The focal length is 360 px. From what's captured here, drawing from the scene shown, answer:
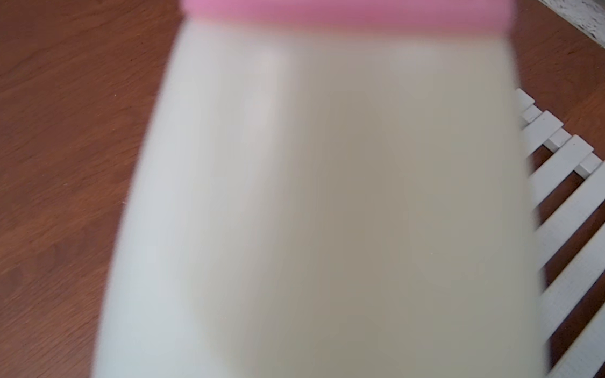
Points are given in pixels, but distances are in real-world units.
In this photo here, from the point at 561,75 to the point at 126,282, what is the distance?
43.2cm

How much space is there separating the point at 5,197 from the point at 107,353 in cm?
38.1

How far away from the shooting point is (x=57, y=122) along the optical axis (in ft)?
1.25

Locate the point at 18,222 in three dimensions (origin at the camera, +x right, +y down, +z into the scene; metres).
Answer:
(-0.263, 0.030, 0.328)

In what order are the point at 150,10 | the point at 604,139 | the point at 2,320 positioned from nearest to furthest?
the point at 2,320 < the point at 604,139 < the point at 150,10

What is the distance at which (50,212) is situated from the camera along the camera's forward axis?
1.084ft

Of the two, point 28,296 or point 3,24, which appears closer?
point 28,296

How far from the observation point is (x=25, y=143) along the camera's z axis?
0.37 metres

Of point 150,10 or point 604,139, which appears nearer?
point 604,139

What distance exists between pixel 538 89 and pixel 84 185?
44.5cm

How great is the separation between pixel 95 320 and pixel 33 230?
0.11 m

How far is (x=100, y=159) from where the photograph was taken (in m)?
0.35

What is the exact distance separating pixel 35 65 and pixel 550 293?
55.9 cm

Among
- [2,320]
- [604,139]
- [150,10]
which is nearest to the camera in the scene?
[2,320]

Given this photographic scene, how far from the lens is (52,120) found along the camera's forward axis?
1.257 ft

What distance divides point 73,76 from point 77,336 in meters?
0.28

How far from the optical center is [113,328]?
61 mm

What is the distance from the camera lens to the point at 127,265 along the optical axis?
61 millimetres

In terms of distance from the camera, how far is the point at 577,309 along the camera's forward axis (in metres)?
0.26

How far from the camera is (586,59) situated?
368 millimetres

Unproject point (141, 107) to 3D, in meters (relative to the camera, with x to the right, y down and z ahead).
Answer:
(-0.170, -0.080, 0.380)

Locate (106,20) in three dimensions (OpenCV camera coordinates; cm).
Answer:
(-24.7, -19.6, 45.6)

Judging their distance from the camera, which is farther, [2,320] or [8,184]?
[8,184]
